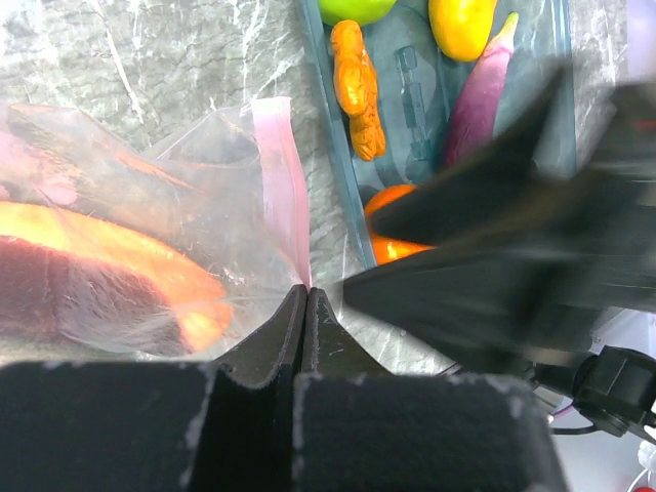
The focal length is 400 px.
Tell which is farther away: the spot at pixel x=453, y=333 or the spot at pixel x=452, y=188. The spot at pixel x=452, y=188
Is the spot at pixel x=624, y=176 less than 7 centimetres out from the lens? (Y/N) N
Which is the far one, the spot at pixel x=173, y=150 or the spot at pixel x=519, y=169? The spot at pixel x=173, y=150
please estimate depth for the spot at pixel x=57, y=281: 24.3 centimetres
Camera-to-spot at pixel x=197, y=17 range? 29.1 centimetres
